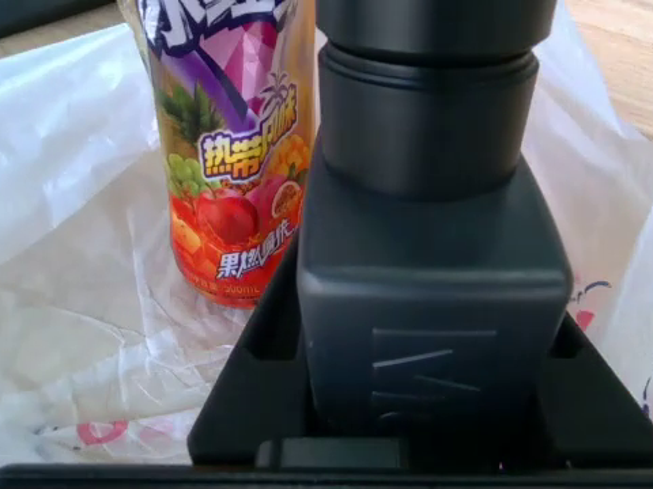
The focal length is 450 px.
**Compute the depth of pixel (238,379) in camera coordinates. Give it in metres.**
0.077 m

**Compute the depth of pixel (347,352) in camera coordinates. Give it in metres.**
0.065 m

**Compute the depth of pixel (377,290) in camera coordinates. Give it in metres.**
0.058 m

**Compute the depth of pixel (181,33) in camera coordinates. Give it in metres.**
0.114 m

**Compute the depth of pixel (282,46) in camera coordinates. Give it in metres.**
0.123 m

